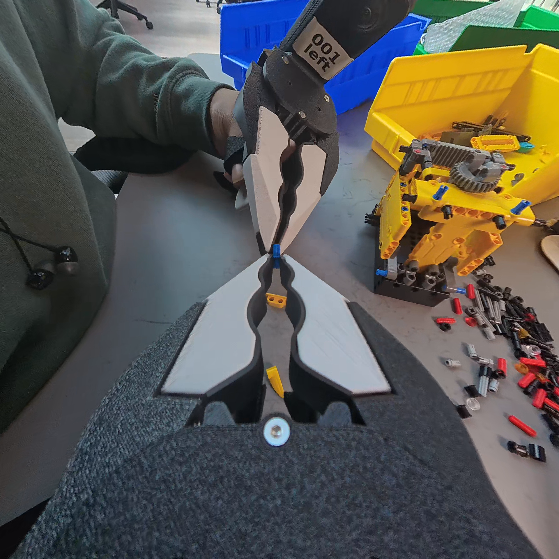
Comparing how far the point at (199, 554) and the point at (142, 52) are from the camera, the nearer is the point at (199, 554).
Between the point at (452, 198) and the point at (440, 70), the one lying at greater depth is the point at (440, 70).
The point at (231, 344) sits 3 inches from the camera.
Comparing the point at (210, 277) with the point at (305, 152), the object at greater depth is the point at (210, 277).
In the real scene, the point at (452, 198) and the point at (142, 52) are separated by 14 inches, point to point.
The segment joining the point at (440, 70) and the point at (199, 554) has a length of 19 inches.
The distance of the point at (210, 277) from the point at (231, 344) is about 6 inches.
